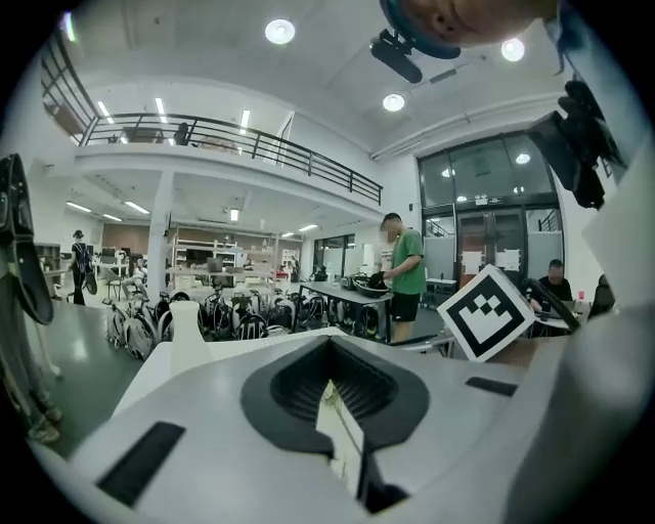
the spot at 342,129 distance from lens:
3.56 meters
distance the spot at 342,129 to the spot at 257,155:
2.66 meters
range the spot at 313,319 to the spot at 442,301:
3.21 meters
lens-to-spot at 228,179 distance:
2.17 meters
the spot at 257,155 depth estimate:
2.48 meters
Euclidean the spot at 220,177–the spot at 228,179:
0.14 meters
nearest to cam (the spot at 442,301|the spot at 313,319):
The spot at 313,319
